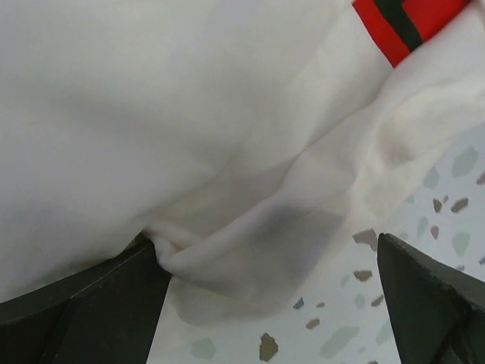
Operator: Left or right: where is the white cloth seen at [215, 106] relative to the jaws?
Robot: left
